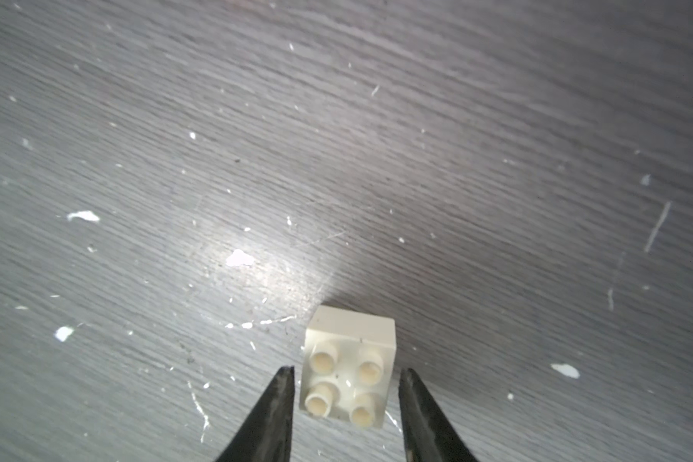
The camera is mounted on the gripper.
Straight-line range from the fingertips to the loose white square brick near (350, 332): 21 mm.
